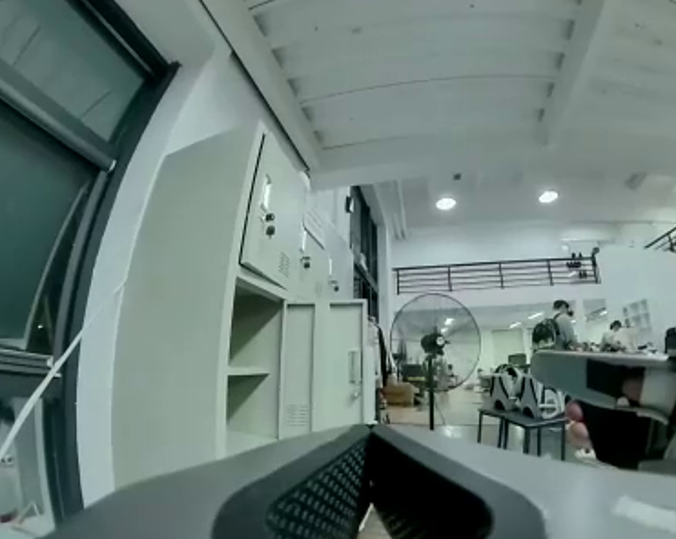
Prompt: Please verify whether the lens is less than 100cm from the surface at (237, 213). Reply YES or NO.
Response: YES

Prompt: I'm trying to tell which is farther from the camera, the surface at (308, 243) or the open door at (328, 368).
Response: The surface at (308, 243) is deeper.

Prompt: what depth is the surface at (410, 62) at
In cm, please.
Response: I'd estimate 148.3cm.

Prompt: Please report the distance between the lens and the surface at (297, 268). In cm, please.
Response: Looks like 95.7cm.

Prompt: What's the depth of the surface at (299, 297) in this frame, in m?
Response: 0.946m, roughly.

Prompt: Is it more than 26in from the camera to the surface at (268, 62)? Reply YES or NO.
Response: YES

